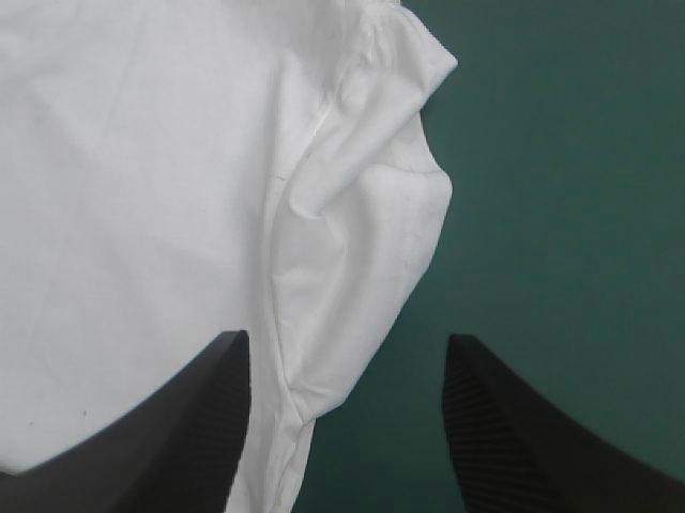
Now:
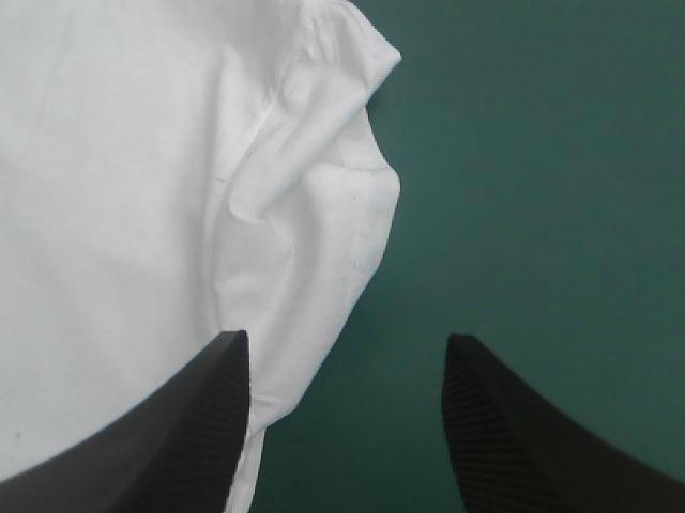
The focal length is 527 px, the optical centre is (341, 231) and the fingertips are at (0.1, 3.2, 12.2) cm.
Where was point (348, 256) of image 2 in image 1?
[400, 255]
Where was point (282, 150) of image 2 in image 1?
[339, 150]
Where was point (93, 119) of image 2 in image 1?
[162, 117]
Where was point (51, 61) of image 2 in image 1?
[125, 61]
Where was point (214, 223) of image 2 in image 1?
[273, 219]
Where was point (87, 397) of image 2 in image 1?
[148, 380]
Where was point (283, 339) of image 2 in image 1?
[335, 332]
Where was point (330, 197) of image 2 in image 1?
[384, 197]
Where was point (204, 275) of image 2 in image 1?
[263, 268]
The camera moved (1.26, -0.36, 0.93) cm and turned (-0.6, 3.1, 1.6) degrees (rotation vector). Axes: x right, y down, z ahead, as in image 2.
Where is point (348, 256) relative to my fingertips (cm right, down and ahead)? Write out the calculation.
Same point in image 1: (400, 255)
Lens distortion: small
Without the rotation = (400, 255) rotated by (0.6, -3.1, -1.6) degrees = (372, 248)
Shift in x = 372 - 348 = 24 px
Pixels from centre = 372 - 341 = 31 px
Depth = (focal length * move right - pixels from centre * move ahead) / shift = (527 * 1.26 - 31 * 0.93) / 24 = (664.02 - 28.83) / 24 = 635.19 / 24 = 26.5 cm
Right of the camera = (x - centre x) * depth / focal length = (348 - 341) * 26.5 / 527 = 0.4 cm
Down from the camera = (y - centre y) * depth / focal length = (256 - 231) * 26.5 / 527 = 1.3 cm
Offset = (right, down, depth) - fingertips = (0.4, 1.3, 26.5) - (0.1, 3.2, 12.2) = (0.3, -1.9, 14.3) cm
Would the fingertips close on that exact spot? no
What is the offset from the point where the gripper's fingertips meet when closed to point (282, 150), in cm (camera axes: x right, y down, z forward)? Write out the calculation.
Same point in image 1: (339, 150)
Lens distortion: small
Without the rotation = (339, 150) rotated by (0.6, -3.1, -1.6) degrees = (308, 145)
Shift in x = 308 - 282 = 26 px
Pixels from centre = 308 - 341 = -33 px
Depth = (focal length * move right - pixels from centre * move ahead) / shift = (527 * 1.26 - (-33) * 0.93) / 26 = (664.02 - (-30.69)) / 26 = 694.71 / 26 = 26.7 cm
Right of the camera = (x - centre x) * depth / focal length = (282 - 341) * 26.7 / 527 = -3.0 cm
Down from the camera = (y - centre y) * depth / focal length = (150 - 231) * 26.7 / 527 = -4.1 cm
Offset = (right, down, depth) - fingertips = (-3.0, -4.1, 26.7) - (0.1, 3.2, 12.2) = (-3.1, -7.3, 14.5) cm
Would the fingertips close on that exact spot? no
